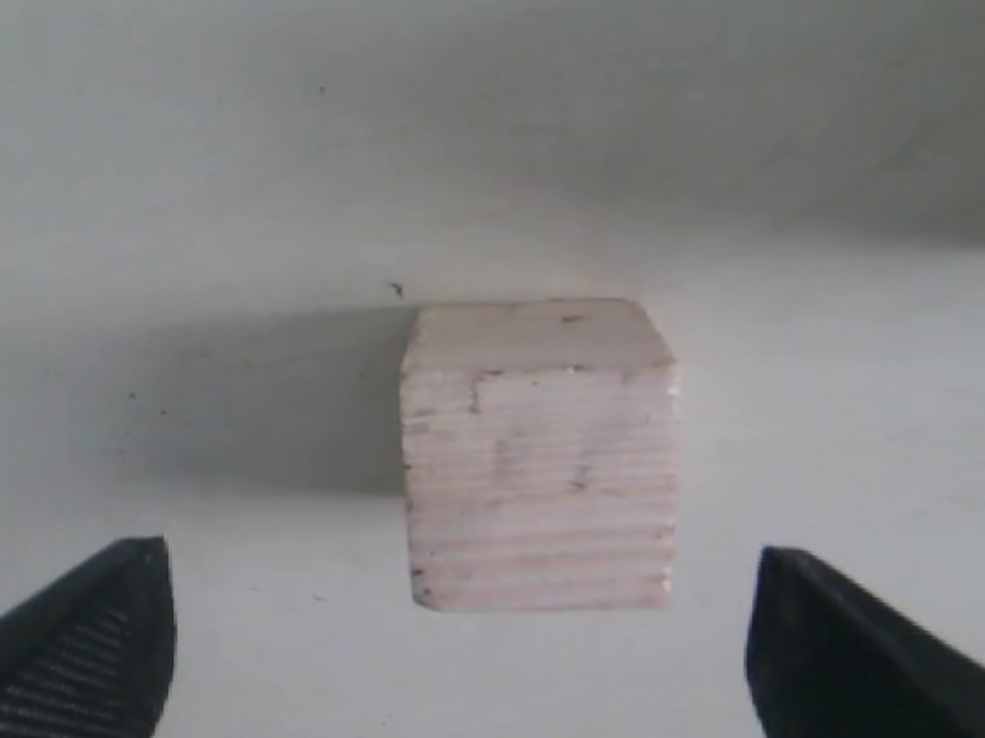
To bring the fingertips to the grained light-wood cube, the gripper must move one centimetre right, two centimetres up and four centimetres forward.
